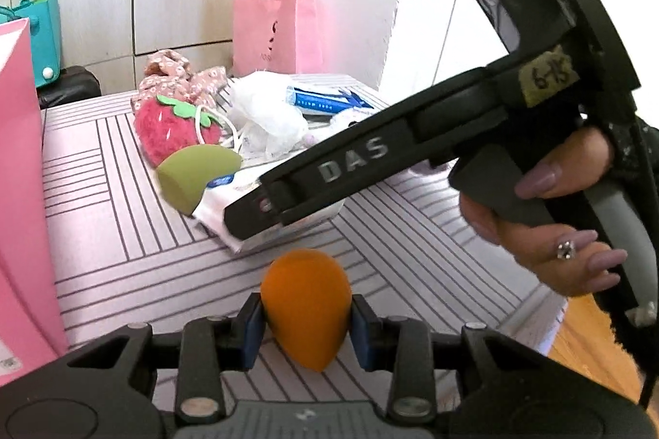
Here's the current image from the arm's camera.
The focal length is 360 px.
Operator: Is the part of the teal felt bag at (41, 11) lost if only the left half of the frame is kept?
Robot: No.
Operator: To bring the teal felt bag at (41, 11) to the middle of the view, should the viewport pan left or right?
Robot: Left.
